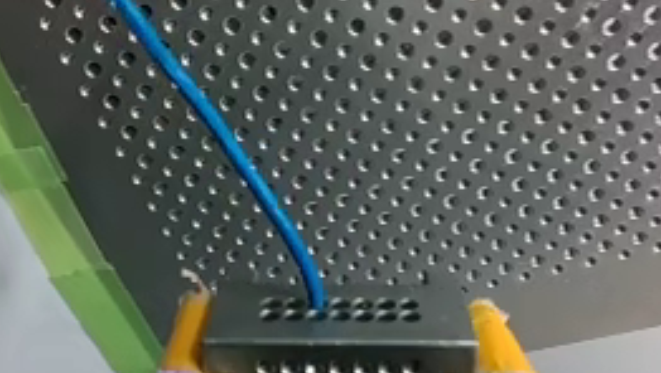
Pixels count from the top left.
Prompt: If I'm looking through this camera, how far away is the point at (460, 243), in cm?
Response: 46.4 cm.

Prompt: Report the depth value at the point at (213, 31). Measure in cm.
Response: 39.2 cm, roughly.

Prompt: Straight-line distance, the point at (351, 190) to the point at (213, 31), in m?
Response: It's about 0.121 m.

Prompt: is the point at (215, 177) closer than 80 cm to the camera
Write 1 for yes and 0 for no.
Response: 1

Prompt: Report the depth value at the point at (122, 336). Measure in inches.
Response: Close to 20.4 in.

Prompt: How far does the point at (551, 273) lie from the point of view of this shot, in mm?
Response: About 475 mm from the camera.

